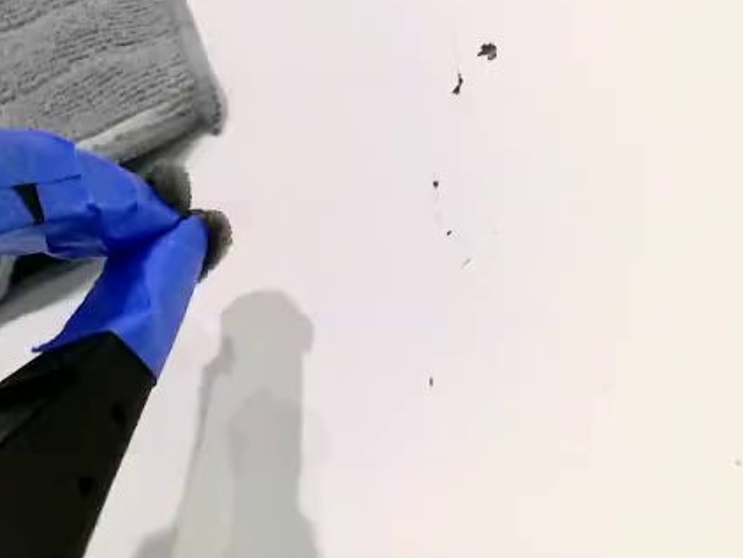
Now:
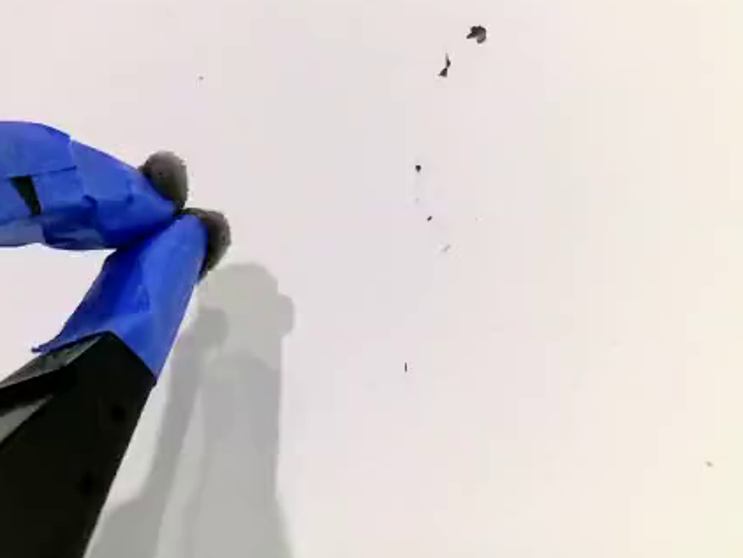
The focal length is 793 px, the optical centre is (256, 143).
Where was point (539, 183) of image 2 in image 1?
[554, 192]
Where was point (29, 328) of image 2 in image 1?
hidden
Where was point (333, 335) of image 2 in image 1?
[354, 351]
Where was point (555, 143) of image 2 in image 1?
[568, 152]
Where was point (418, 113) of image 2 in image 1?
[432, 129]
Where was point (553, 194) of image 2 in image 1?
[568, 202]
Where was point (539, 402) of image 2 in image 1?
[562, 410]
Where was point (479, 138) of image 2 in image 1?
[493, 151]
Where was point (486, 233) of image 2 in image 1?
[503, 243]
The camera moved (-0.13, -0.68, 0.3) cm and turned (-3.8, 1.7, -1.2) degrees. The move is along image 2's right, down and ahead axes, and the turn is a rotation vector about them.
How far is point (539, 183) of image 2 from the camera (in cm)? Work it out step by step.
Match in image 1: (554, 192)
Lens distortion: small
Corrected for the turn = (554, 192) rotated by (3.8, -1.7, 1.2) degrees = (526, 145)
Parallax in y = 145 - 183 = -38 px
Pixels from centre = 145 - 143 = 2 px
Depth = (focal length · move down - pixels from centre · move ahead) / parallax = (793 · (-0.68) - 2 · 0.3) / (-38) = (-539.24 - 0.6) / (-38) = -539.84 / (-38) = 14.2 cm
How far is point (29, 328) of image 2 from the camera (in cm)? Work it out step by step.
Match in image 1: hidden, so can't triangulate
Estimated depth ≈ 19.1 cm
